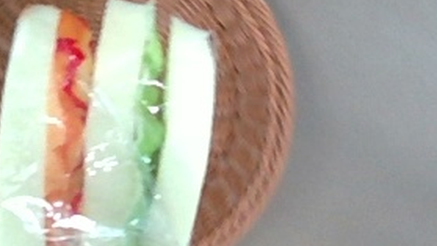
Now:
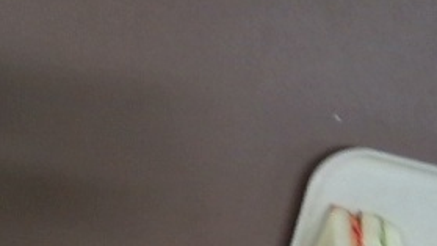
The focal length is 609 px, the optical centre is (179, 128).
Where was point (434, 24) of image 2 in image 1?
out of view
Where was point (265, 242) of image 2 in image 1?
out of view
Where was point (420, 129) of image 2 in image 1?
out of view
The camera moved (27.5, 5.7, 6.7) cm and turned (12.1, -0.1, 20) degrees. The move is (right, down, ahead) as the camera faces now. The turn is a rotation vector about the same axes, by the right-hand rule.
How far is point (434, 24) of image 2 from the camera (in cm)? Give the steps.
Match in image 1: out of view, so can't triangulate
Depth by eye ≈ 38.8 cm
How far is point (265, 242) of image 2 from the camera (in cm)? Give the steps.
Match in image 1: out of view, so can't triangulate
Depth by eye ≈ 40.9 cm
